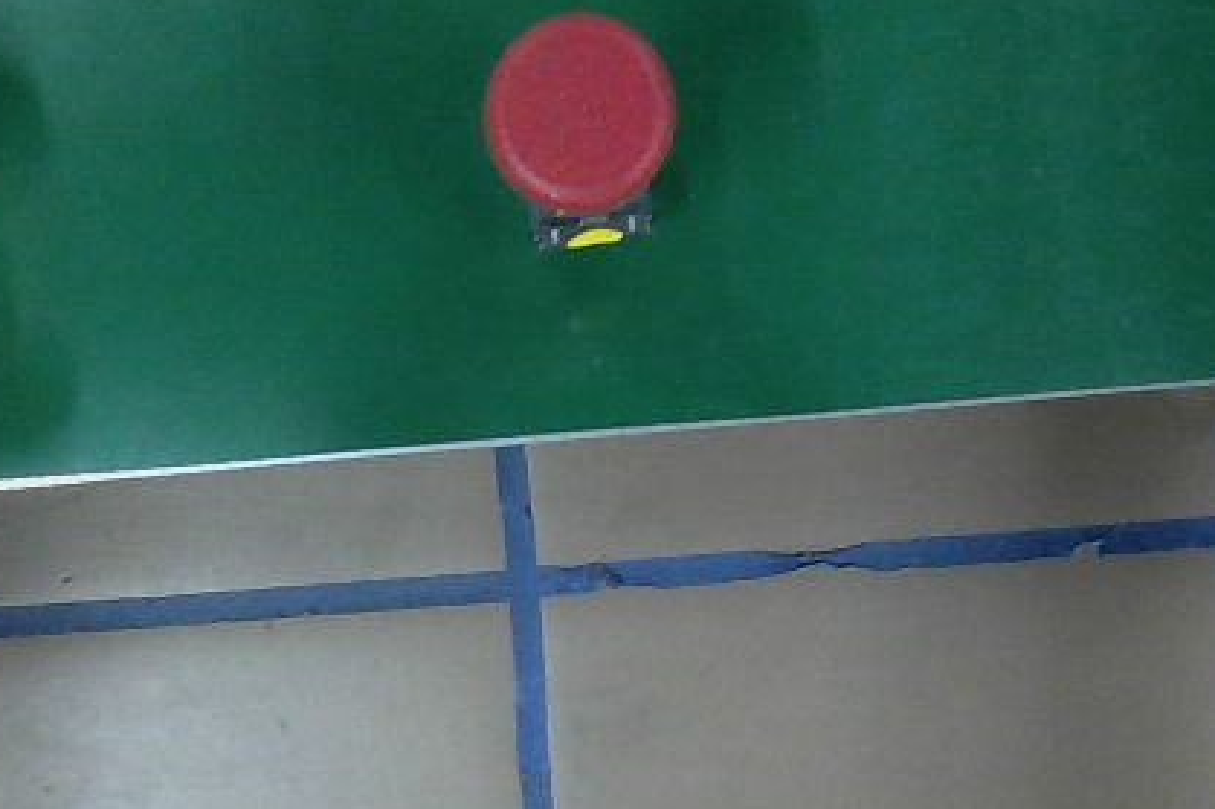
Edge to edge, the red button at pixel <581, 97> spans 4.2 centimetres.
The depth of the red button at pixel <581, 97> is 29.6 centimetres.
